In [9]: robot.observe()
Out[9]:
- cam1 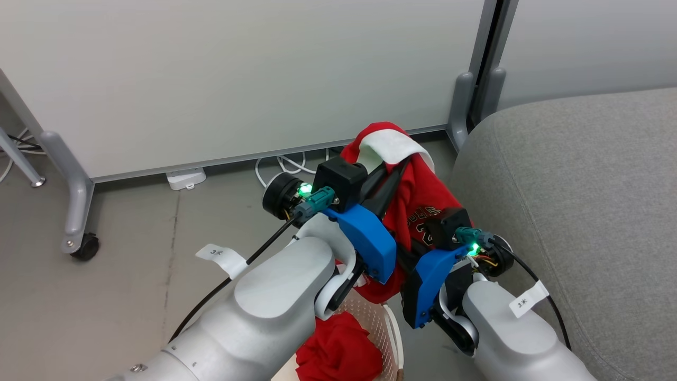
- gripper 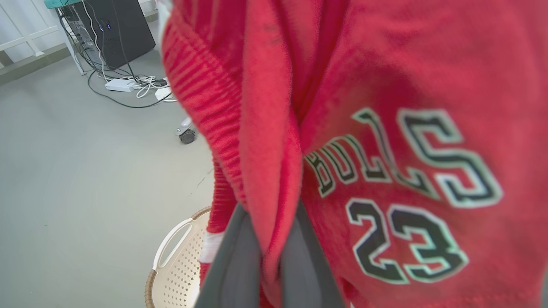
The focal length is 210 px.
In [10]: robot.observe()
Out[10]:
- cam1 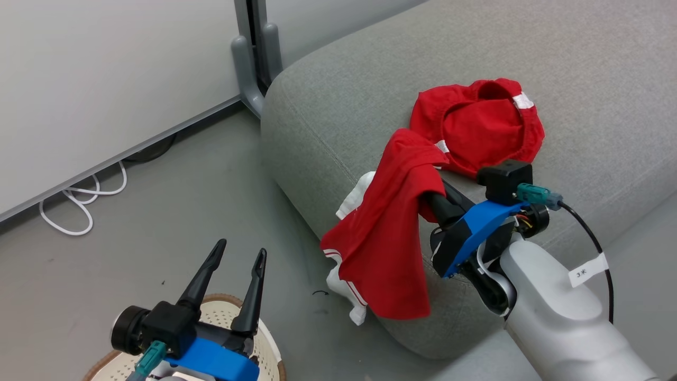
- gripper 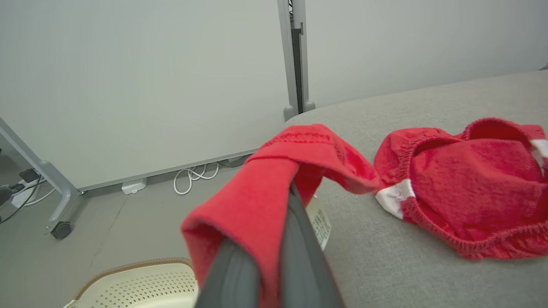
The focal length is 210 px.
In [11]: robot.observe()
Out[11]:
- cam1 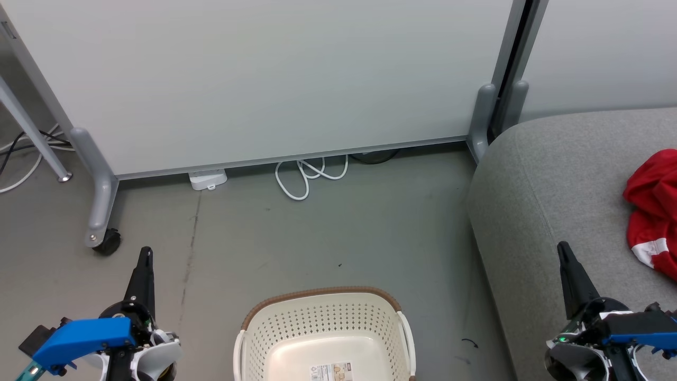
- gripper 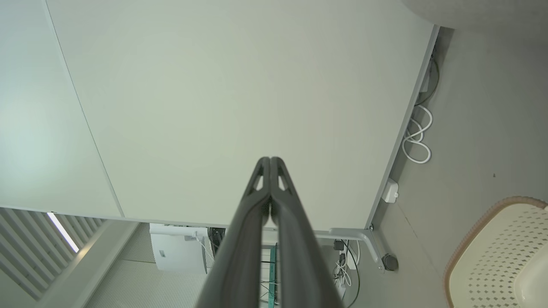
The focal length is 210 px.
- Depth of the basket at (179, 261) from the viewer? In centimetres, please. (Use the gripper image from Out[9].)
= 44.9
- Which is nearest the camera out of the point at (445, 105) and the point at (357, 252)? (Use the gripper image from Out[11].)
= point at (445, 105)
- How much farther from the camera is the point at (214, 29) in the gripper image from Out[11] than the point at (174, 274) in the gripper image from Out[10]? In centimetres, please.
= 11.0
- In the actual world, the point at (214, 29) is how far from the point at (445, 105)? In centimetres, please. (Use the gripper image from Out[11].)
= 73.7
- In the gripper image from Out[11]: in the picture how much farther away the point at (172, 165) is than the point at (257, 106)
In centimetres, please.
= 12.7
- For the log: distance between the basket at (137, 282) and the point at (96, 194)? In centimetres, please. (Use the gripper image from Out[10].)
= 65.2
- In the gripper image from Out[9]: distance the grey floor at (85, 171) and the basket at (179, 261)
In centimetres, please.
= 67.8
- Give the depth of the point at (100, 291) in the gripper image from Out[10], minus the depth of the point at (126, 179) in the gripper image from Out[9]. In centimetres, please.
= -30.6
